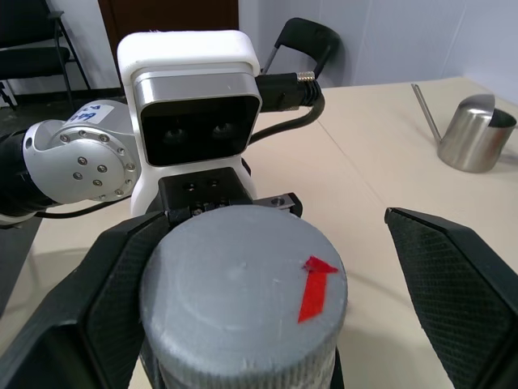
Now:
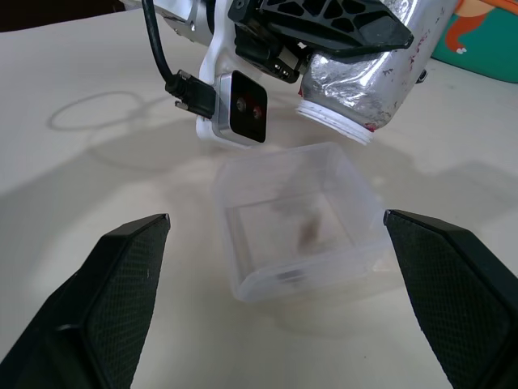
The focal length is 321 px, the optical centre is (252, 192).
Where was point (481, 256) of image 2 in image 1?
on the gripper
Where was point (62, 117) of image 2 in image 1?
hidden
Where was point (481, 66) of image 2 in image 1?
out of view
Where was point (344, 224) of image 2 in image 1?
out of view
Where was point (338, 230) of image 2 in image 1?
out of view
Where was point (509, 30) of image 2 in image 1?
out of view
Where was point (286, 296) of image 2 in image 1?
out of view
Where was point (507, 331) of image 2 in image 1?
on the gripper
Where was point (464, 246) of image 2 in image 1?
on the gripper
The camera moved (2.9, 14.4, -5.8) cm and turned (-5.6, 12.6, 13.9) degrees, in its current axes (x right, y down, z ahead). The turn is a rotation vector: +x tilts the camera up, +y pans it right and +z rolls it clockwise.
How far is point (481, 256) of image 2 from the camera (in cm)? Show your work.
Match in image 1: it moves with the camera, so can't triangulate
Estimated depth ≈ 6.7 cm
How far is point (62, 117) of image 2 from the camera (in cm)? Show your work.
Match in image 1: hidden, so can't triangulate
Estimated depth ≈ 37.5 cm
